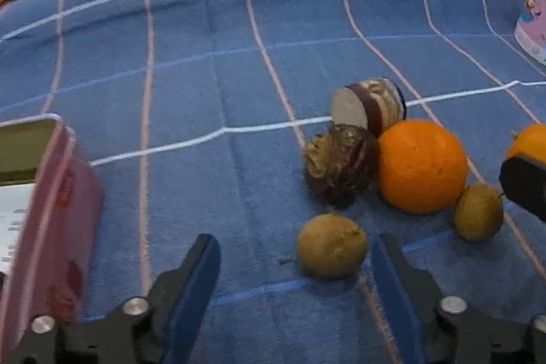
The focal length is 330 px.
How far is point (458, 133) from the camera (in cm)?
19.2
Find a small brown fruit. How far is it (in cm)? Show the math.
Location: (331, 243)
Endpoints: (332, 212), (332, 279)
Apparent span = 279 - 212 = 67 px
Physical span: about 2.6 cm
Distance = focal length * physical span / apparent span = 330 * 2.6 / 67 = 12.8 cm
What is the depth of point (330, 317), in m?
0.119
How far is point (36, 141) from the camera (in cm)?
13.1
